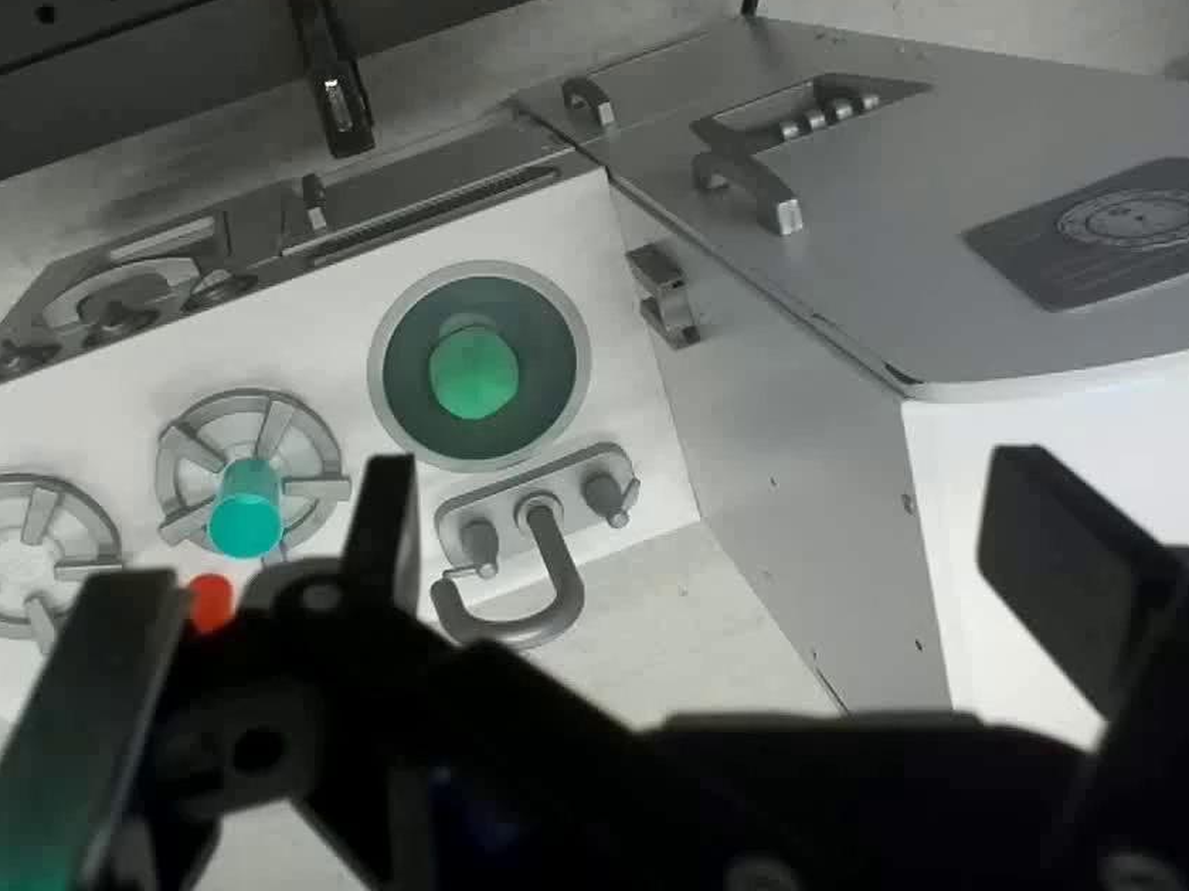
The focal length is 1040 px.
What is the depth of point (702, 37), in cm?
103.8
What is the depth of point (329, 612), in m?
0.112
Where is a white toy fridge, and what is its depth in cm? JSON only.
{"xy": [875, 262], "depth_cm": 45.9}
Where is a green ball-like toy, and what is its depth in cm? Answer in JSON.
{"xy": [472, 373], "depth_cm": 75.4}
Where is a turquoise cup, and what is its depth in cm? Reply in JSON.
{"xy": [244, 514], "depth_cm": 66.8}
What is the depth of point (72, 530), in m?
0.730
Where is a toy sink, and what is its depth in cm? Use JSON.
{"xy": [544, 412], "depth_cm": 76.7}
